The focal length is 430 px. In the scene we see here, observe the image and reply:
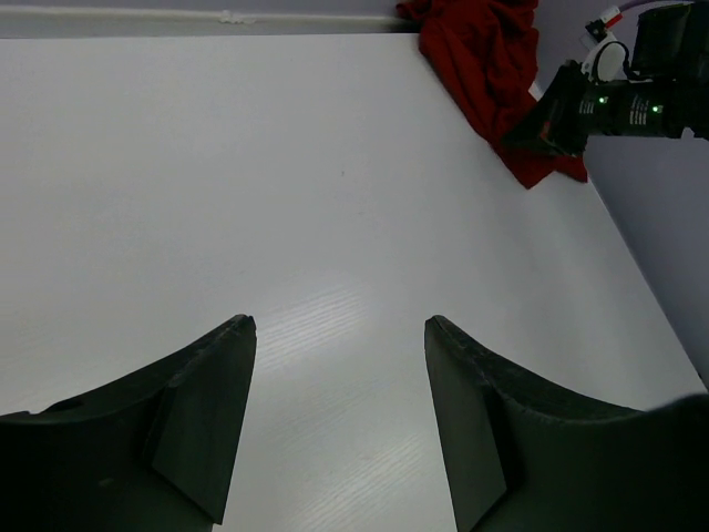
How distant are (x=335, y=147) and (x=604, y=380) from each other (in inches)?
18.23

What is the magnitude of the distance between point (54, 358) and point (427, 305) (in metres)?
0.346

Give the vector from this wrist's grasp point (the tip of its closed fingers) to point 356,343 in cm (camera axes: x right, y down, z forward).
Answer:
(0.4, 5.4, 28.2)

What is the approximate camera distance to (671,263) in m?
0.697

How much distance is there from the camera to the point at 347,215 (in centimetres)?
47.6

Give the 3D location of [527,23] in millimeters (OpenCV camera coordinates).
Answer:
(281, -409, 708)

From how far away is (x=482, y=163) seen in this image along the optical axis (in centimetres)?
60.6

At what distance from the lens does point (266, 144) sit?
1.510ft

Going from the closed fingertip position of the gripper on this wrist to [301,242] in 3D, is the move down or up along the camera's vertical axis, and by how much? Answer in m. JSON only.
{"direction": "up", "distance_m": 0.047}

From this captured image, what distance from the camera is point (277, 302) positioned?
409mm

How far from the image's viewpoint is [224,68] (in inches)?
18.44

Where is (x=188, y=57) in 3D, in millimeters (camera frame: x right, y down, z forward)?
(-178, -227, 453)

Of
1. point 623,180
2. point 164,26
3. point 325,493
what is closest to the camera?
point 325,493

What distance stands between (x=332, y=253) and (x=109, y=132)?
0.774 feet

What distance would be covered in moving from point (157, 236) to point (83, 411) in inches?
13.57

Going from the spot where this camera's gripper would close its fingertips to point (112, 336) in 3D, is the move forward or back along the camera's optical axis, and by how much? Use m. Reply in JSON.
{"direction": "forward", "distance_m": 0.191}

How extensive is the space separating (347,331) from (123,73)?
33.2 cm

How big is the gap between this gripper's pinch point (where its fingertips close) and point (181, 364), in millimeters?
63

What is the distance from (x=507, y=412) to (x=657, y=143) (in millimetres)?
776

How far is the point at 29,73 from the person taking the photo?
37.7cm

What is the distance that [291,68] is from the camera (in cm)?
51.0

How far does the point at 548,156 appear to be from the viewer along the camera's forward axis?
62.9cm

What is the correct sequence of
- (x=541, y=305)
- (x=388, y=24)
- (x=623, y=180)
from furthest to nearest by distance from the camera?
(x=623, y=180), (x=388, y=24), (x=541, y=305)

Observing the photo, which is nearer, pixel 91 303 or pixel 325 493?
pixel 91 303

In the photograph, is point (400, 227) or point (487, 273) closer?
point (400, 227)

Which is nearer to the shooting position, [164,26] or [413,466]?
[413,466]

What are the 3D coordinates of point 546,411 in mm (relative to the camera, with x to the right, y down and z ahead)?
(28, 21, 65)
